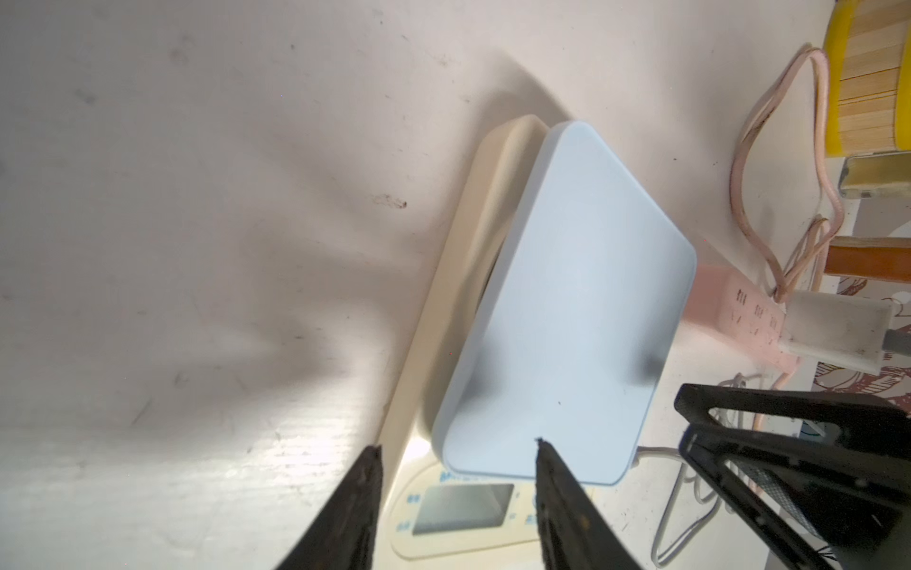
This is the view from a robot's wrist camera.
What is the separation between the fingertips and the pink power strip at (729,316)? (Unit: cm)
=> 24
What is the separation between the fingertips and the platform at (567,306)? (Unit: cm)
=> 7
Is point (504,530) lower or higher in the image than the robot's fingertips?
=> lower
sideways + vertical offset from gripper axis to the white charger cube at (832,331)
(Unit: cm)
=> 32 right and 7 down
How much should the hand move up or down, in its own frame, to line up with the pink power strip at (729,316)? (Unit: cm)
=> 4 down
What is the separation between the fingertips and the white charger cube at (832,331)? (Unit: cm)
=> 36
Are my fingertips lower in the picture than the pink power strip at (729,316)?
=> yes
